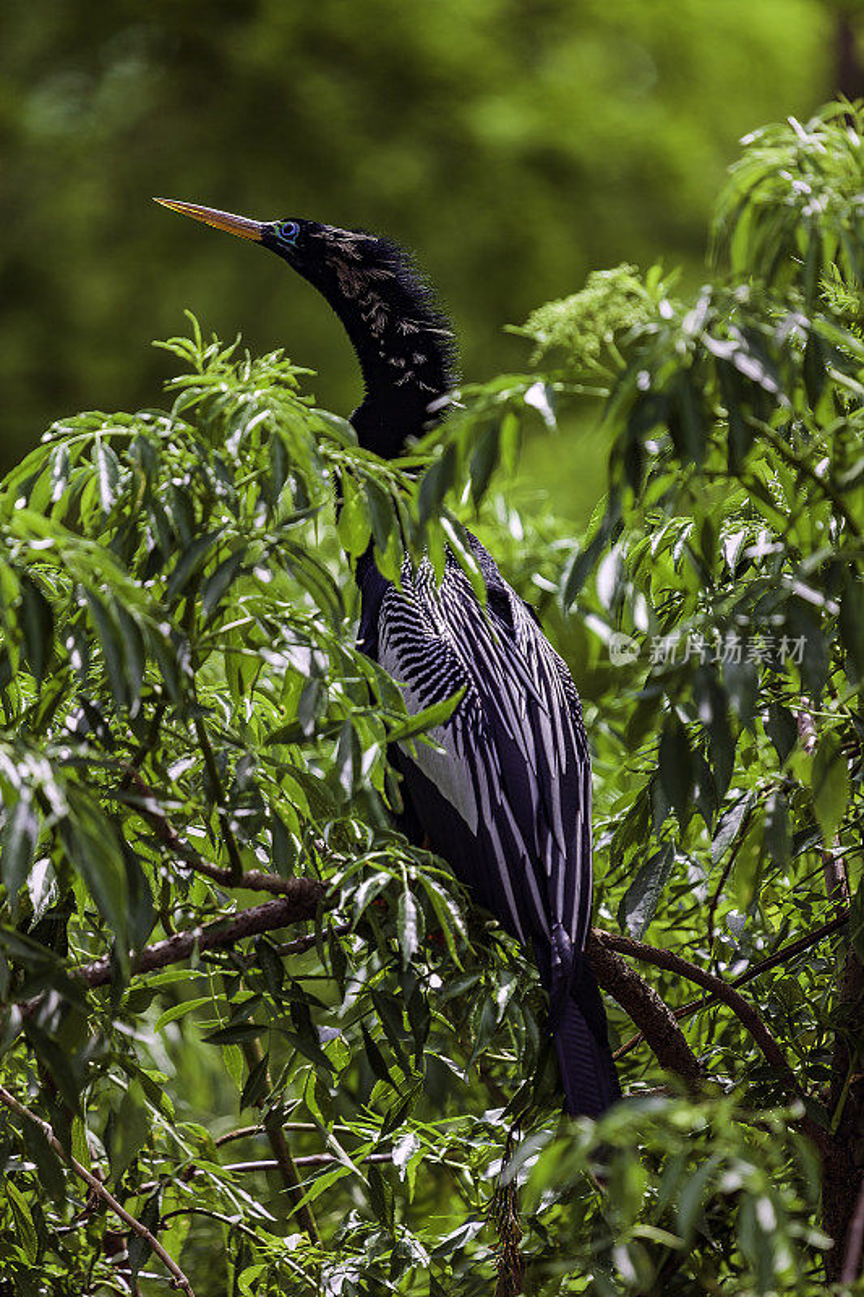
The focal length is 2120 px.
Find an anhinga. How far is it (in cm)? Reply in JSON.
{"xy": [469, 647], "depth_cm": 161.2}
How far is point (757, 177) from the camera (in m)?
1.080
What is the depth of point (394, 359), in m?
1.887
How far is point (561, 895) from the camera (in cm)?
141.2
